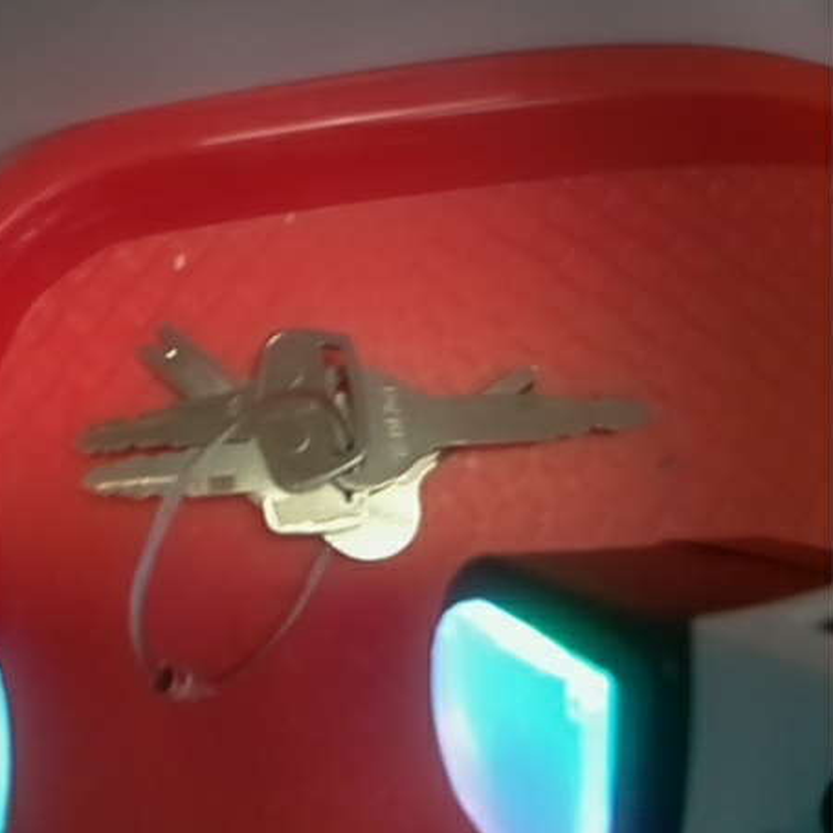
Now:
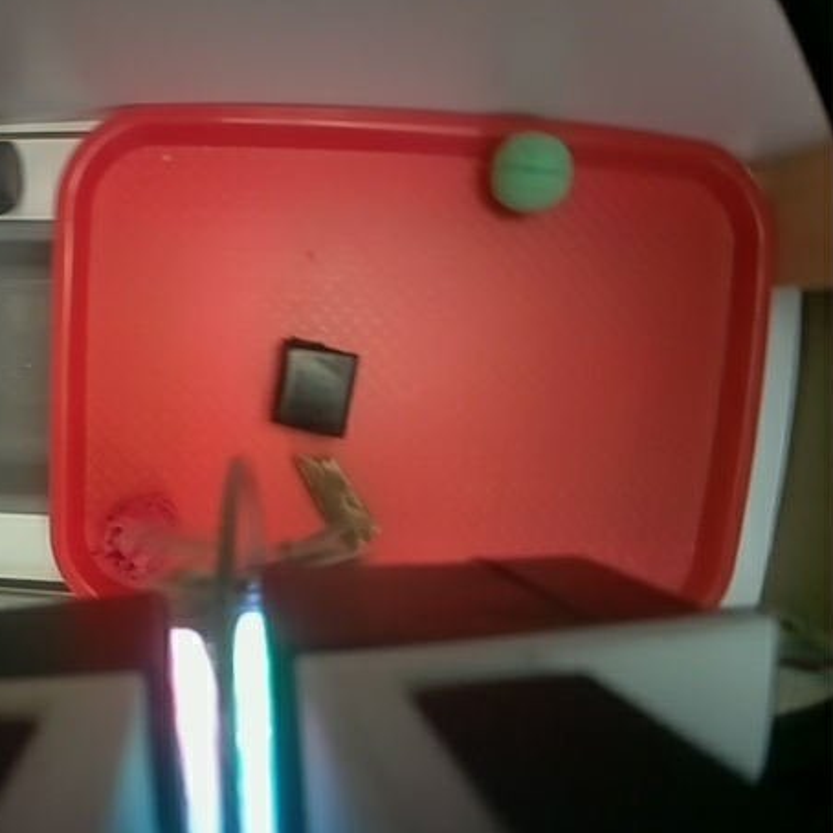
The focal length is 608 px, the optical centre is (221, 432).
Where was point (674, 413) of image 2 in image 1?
out of view
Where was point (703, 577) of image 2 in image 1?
out of view
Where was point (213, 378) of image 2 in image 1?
out of view
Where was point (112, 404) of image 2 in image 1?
out of view
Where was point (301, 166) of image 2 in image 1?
[582, 219]
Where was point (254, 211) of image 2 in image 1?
[479, 366]
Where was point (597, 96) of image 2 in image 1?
out of view
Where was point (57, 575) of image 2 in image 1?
out of view
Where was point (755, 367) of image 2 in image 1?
out of view
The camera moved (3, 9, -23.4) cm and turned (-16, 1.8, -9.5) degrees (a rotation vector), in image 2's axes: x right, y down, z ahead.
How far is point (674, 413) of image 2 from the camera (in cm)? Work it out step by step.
Match in image 1: out of view, so can't triangulate
Estimated depth: about 34.4 cm
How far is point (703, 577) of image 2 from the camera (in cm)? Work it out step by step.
Match in image 1: out of view, so can't triangulate
Estimated depth: about 34.8 cm
